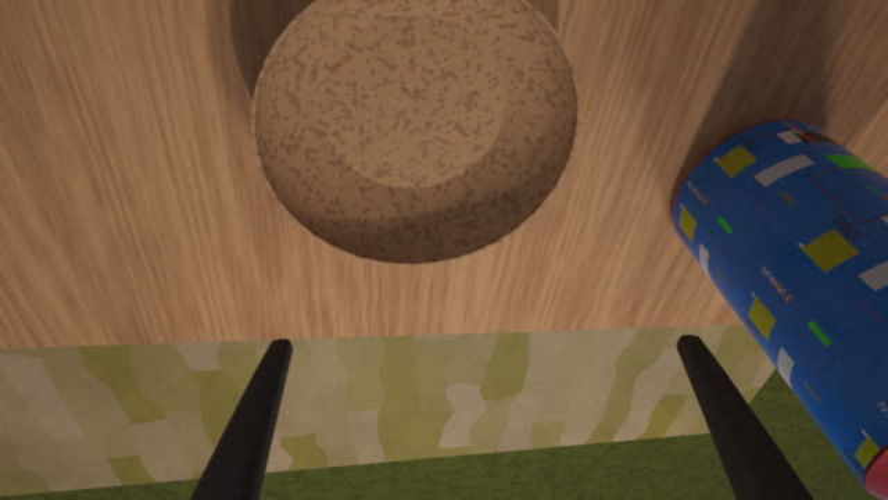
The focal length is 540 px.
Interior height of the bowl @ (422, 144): 23 mm
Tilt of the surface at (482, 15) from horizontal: 40 deg
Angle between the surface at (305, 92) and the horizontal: 38 deg
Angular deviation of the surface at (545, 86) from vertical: 41 deg
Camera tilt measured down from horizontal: 49 deg
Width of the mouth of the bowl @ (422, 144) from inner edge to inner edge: 96 mm
